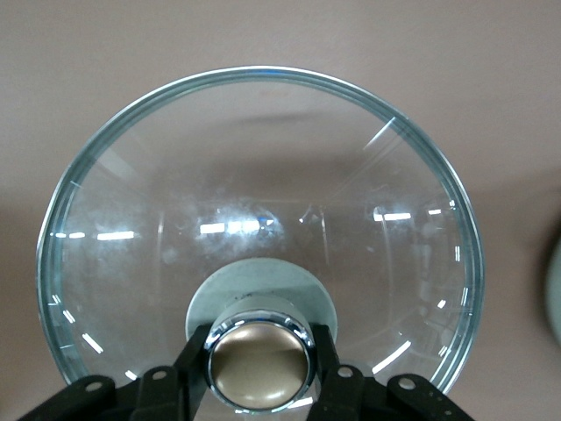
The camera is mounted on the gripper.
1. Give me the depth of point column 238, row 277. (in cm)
15.7 centimeters.
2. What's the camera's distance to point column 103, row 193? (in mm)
222 millimeters.
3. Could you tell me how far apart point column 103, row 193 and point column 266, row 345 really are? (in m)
0.156 meters.
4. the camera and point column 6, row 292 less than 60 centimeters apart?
Yes.
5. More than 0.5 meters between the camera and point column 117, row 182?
No.
